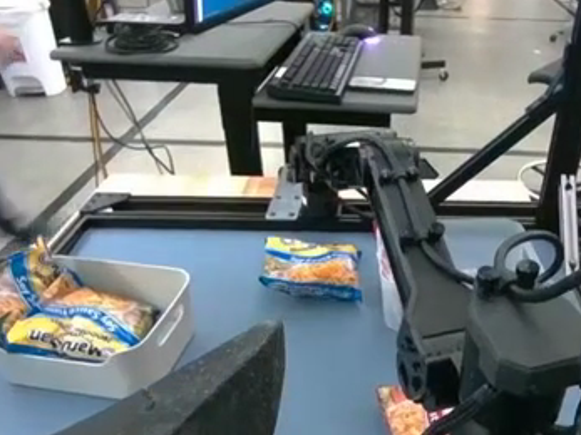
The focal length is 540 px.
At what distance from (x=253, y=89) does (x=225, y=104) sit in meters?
0.077

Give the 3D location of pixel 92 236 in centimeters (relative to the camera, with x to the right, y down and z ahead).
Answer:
(-28.9, 3.1, 87.3)

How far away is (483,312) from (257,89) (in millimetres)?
1010

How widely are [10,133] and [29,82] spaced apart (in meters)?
0.632

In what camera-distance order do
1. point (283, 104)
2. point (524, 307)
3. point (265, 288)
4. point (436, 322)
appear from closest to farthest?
point (524, 307)
point (436, 322)
point (265, 288)
point (283, 104)

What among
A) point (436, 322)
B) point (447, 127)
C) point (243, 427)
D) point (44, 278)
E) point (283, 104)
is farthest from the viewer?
point (447, 127)

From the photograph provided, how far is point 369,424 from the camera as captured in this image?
530 mm

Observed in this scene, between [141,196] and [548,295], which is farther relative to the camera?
[141,196]

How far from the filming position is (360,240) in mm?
815

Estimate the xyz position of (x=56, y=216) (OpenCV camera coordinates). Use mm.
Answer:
(-1012, 3, 2601)

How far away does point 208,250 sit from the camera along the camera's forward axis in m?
0.823

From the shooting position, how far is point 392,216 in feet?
1.330

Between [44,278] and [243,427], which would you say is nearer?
[243,427]

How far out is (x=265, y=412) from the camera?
9.4cm

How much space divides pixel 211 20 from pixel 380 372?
0.743 m

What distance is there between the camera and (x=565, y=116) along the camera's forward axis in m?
0.695

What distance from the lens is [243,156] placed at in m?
1.272

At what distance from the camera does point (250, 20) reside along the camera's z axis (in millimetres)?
1418

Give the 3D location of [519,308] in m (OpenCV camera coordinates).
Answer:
(0.112, 0.045, 0.251)

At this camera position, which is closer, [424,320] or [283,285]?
[424,320]

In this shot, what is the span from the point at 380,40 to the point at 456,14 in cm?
398.7

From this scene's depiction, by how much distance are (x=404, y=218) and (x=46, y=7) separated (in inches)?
153.58

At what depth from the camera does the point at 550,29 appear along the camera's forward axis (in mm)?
4794
